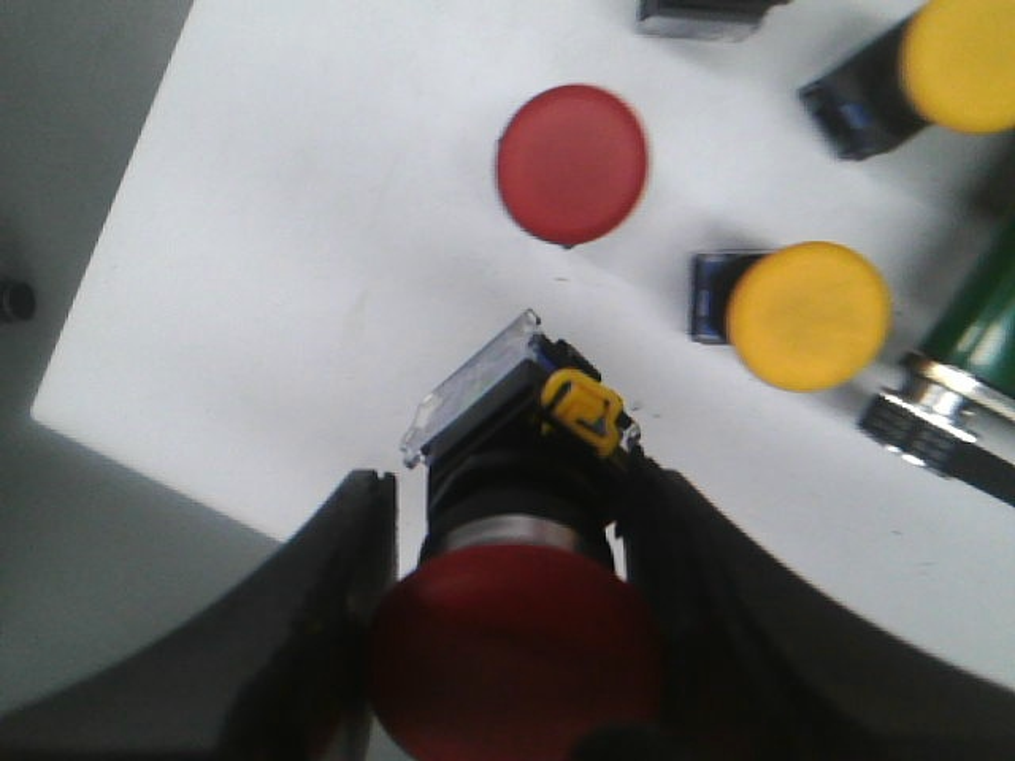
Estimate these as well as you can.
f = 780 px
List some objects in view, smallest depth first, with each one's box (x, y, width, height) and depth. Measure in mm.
1. red round disc: [370, 545, 293, 216]; 96 mm
2. red round disc: [496, 84, 151, 162]; 192 mm
3. green cylinder: [920, 219, 95, 179]; 199 mm

